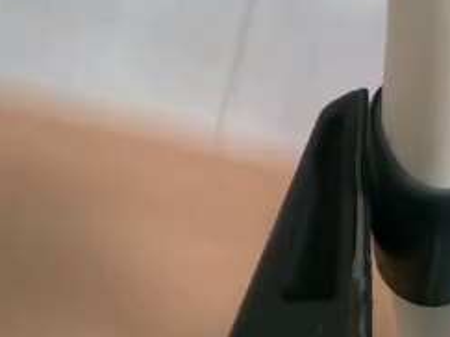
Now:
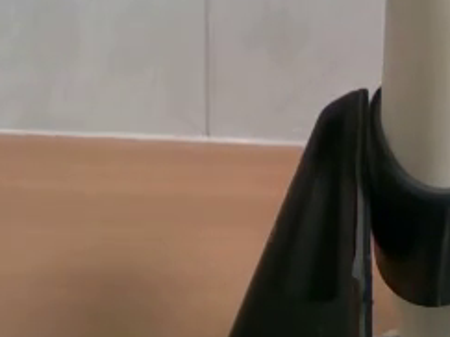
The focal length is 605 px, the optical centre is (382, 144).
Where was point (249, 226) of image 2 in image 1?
[248, 240]
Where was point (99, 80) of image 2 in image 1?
[125, 67]
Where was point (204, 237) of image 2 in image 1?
[206, 245]
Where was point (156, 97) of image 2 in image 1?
[176, 93]
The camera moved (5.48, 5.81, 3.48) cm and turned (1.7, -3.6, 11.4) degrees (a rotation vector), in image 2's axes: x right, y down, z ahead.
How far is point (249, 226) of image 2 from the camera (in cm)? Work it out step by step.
Match in image 1: (248, 240)
Lens distortion: small
Corrected for the turn = (248, 240) rotated by (-1.7, 3.6, -11.4) degrees = (310, 278)
Parallax in x = 310 − 249 = 61 px
Pixels from centre = 310 − 382 = -72 px
Depth = (focal length × move right − pixels from centre × move ahead) ÷ parallax = (605 × 5.48 − (-72) × 3.48) ÷ 61 = (3315.4 − (-250.56)) ÷ 61 = 3565.96 ÷ 61 = 58.5 cm
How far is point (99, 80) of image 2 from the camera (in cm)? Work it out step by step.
Match in image 1: (125, 67)
Lens distortion: small
Corrected for the turn = (125, 67) rotated by (-1.7, 3.6, -11.4) degrees = (161, 134)
Parallax in x = 161 − 99 = 62 px
Pixels from centre = 161 − 382 = -221 px
Depth = (focal length × move right − pixels from centre × move ahead) ÷ parallax = (605 × 5.48 − (-221) × 3.48) ÷ 62 = (3315.4 − (-769.08)) ÷ 62 = 4084.48 ÷ 62 = 65.9 cm
